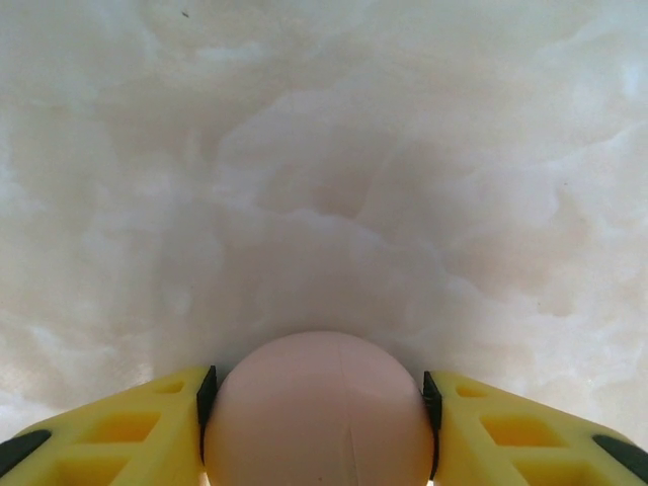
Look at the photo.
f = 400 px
What's the range from the camera to the spot at (x=101, y=150)? 8.5 cm
what is distance of the spot at (x=342, y=167) to the camera 8.8 cm
Find the distance between the spot at (x=541, y=68) and the camera. 8.6 cm
Distance between the spot at (x=108, y=172) and the spot at (x=541, y=68) please 9.7 cm
How much distance separates the camera from the spot at (x=409, y=200)? 9.0 cm
